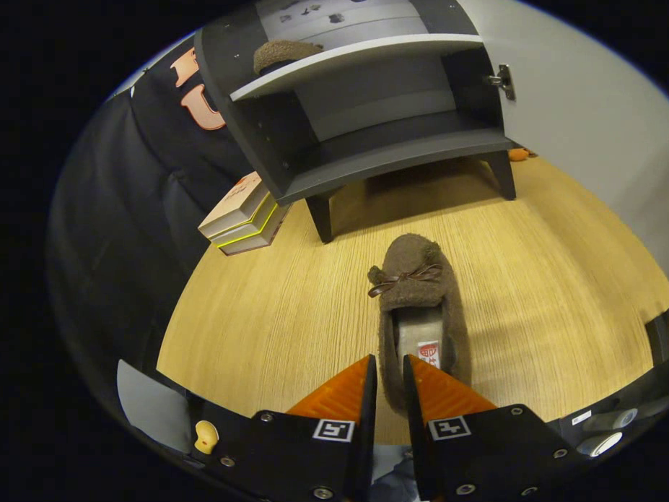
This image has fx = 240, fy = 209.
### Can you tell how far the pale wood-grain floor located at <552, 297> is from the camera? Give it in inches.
6.2in

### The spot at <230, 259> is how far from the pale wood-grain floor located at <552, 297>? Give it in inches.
23.2in

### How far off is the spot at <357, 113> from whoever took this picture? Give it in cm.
42.8cm

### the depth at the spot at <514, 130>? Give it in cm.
18.1cm

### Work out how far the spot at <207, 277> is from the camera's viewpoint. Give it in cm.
52.2cm

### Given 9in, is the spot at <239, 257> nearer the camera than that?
no

